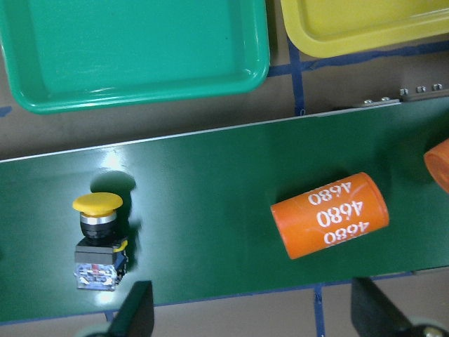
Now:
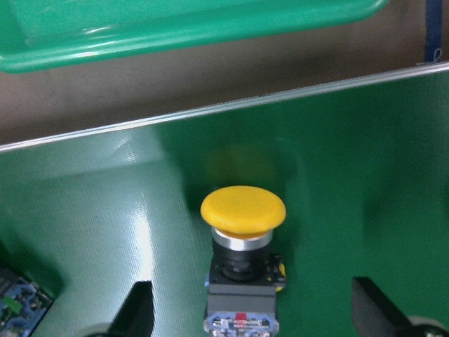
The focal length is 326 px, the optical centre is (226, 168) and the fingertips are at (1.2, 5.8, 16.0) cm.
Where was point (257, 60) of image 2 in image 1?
[192, 113]
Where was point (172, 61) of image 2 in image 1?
[139, 111]
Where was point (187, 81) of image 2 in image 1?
[148, 123]
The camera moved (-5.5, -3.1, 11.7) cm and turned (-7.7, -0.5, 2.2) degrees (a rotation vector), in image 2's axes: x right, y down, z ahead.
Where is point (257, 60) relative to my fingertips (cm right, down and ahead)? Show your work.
In image 1: (192, 113)
Lens distortion: small
Without the rotation = (192, 113) rotated by (7.7, 0.5, -2.2) degrees = (191, 68)
Shift in x = 191 - 257 = -66 px
Pixels from centre = 191 - 226 = -35 px
Depth = (focal length * move right - pixels from centre * move ahead) / shift = (326 * (-5.5) - (-35) * 11.7) / (-66) = (-1793 - (-409.5)) / (-66) = -1383.5 / (-66) = 21.0 cm
Right of the camera = (x - centre x) * depth / focal length = (257 - 226) * 21.0 / 326 = 2.0 cm
Down from the camera = (y - centre y) * depth / focal length = (60 - 168) * 21.0 / 326 = -7.0 cm
From the fingertips = (right, down, depth) - fingertips = (2.0, -7.0, 21.0) - (1.2, 5.8, 16.0) = (0.8, -12.8, 5.0) cm
Would the fingertips close on that exact spot? no
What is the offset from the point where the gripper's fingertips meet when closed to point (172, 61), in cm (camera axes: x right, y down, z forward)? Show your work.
In image 1: (139, 111)
Lens distortion: small
Without the rotation = (139, 111) rotated by (7.7, 0.5, -2.2) degrees = (136, 68)
Shift in x = 136 - 172 = -36 px
Pixels from centre = 136 - 226 = -90 px
Depth = (focal length * move right - pixels from centre * move ahead) / shift = (326 * (-5.5) - (-90) * 11.7) / (-36) = (-1793 - (-1053)) / (-36) = -740 / (-36) = 20.6 cm
Right of the camera = (x - centre x) * depth / focal length = (172 - 226) * 20.6 / 326 = -3.4 cm
Down from the camera = (y - centre y) * depth / focal length = (61 - 168) * 20.6 / 326 = -6.8 cm
From the fingertips = (right, down, depth) - fingertips = (-3.4, -6.8, 20.6) - (1.2, 5.8, 16.0) = (-4.6, -12.6, 4.6) cm
Would the fingertips close on that exact spot? no
